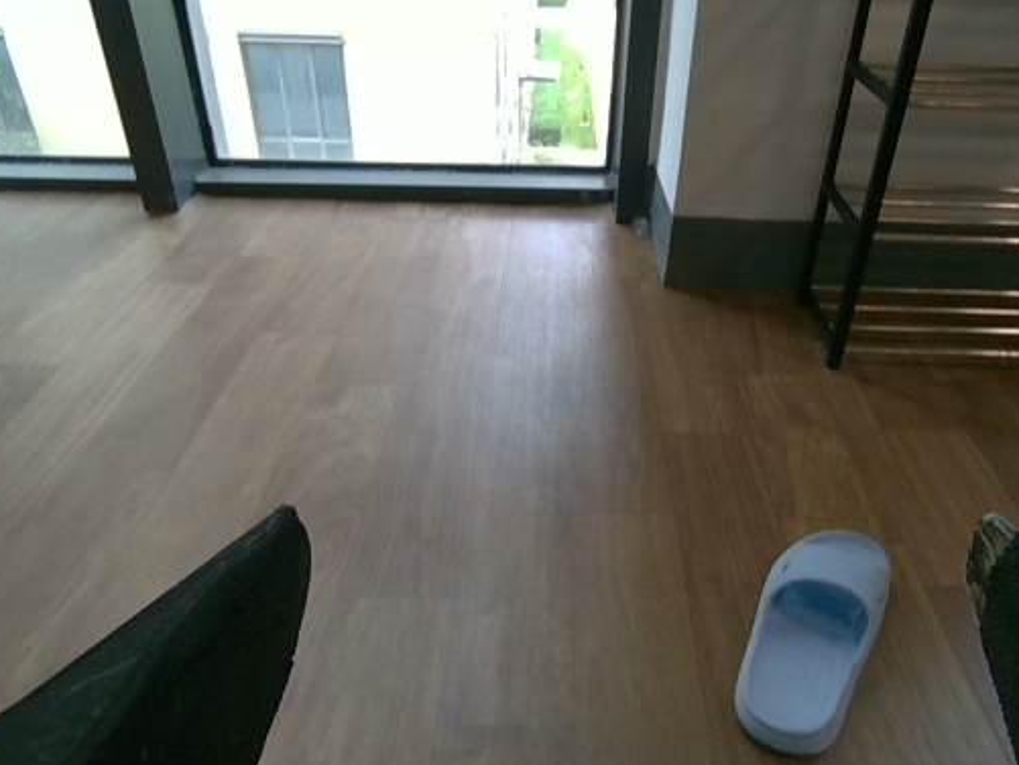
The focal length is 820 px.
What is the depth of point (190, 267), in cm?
130.2
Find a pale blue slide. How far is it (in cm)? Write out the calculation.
Position in the image: (828, 586)
Edges: (755, 624), (865, 655)
Span in pixels = sqrt((865 - 755)^2 + (655 - 624)^2) = 114 px
Actual span ≈ 8.7 cm
Depth = focal length * actual span / span in pixels = 820 * 8.7 / 114 = 62.6 cm
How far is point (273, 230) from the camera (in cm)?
142.3
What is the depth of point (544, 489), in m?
0.845
